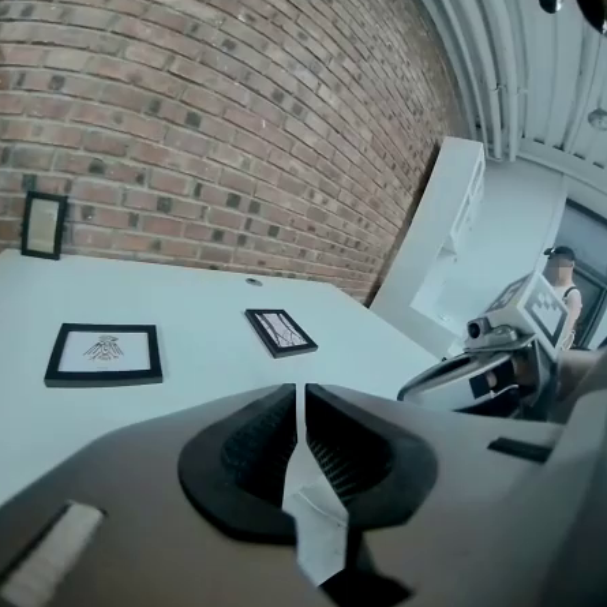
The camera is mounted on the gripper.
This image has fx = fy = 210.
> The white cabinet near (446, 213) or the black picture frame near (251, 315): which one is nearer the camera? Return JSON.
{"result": "black picture frame"}
